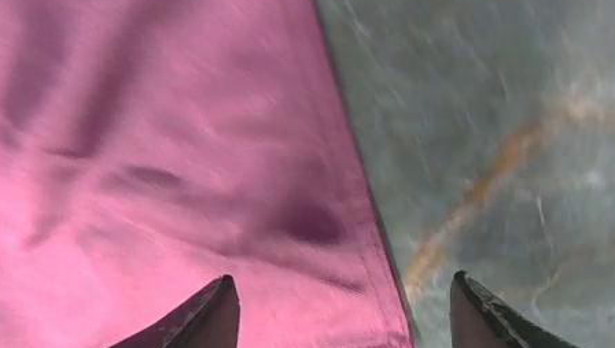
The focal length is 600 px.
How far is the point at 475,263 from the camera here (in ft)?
0.498

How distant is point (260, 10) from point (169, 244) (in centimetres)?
6.9

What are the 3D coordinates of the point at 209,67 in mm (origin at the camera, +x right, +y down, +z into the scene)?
(-22, -24, 140)

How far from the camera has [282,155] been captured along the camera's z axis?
147 millimetres

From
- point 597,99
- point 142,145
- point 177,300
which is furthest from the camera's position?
point 177,300

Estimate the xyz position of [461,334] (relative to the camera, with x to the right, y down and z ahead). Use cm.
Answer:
(3.5, 3.7, 13.0)

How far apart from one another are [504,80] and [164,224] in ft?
0.307

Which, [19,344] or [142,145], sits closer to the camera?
[142,145]

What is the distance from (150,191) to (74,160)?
2.0 cm

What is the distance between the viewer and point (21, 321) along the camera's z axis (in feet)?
0.610

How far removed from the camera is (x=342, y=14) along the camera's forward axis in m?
0.129

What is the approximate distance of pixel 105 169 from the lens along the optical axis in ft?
0.512

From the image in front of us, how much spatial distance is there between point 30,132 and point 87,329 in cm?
6.5

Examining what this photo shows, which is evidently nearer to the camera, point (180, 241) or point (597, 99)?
point (597, 99)

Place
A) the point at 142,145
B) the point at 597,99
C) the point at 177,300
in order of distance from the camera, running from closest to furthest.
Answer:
the point at 597,99 → the point at 142,145 → the point at 177,300

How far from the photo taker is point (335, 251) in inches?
6.16

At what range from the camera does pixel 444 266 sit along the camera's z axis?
0.154 meters

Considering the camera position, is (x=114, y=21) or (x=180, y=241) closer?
(x=114, y=21)

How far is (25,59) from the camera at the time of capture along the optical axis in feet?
0.478

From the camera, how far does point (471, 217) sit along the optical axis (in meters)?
0.146

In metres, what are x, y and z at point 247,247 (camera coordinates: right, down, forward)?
(-0.016, 0.020, 0.160)
